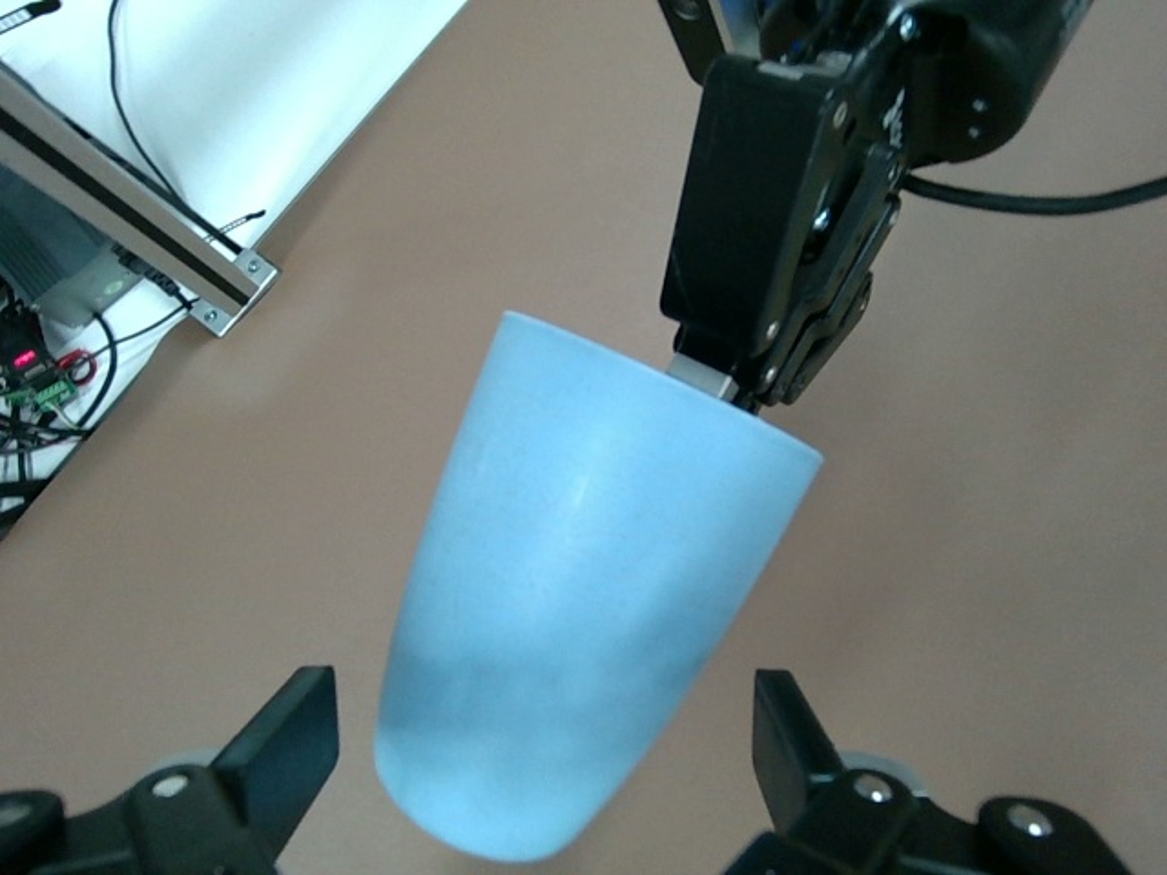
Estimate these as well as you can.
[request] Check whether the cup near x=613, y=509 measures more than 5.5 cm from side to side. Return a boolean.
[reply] true
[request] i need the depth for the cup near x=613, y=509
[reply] approx. 17.5 cm
